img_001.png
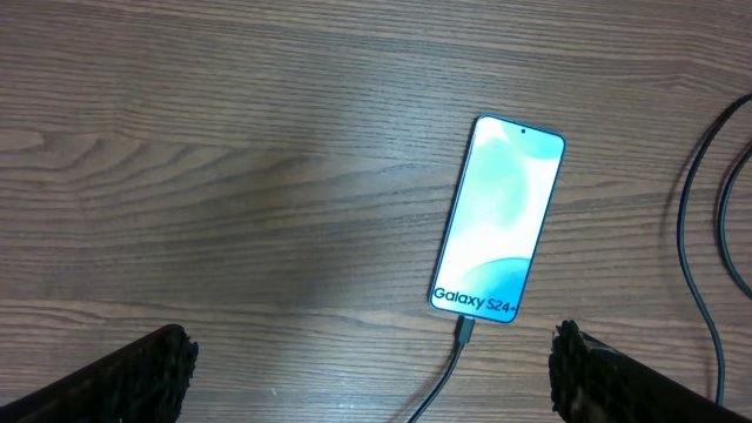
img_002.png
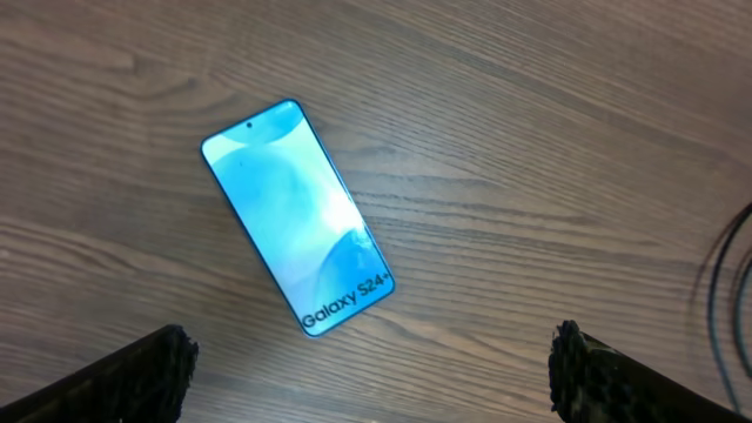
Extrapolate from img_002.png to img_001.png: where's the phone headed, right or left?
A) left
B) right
B) right
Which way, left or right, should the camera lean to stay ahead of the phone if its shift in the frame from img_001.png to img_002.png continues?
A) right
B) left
B) left
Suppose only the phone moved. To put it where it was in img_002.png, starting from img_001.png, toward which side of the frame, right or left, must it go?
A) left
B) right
A) left
